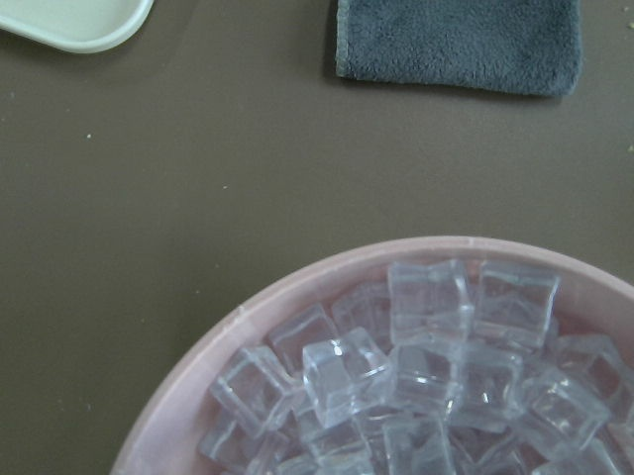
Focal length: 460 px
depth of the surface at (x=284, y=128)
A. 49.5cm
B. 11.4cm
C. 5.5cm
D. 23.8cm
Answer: D. 23.8cm
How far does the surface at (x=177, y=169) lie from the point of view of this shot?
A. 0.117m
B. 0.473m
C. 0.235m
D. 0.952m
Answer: C. 0.235m
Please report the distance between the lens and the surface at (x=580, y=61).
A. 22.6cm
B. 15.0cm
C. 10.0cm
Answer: A. 22.6cm
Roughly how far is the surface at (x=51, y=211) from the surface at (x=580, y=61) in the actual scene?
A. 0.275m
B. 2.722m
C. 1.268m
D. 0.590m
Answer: A. 0.275m
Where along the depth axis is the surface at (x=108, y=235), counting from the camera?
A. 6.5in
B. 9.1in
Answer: B. 9.1in
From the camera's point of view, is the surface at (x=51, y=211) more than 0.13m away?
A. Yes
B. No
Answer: A. Yes
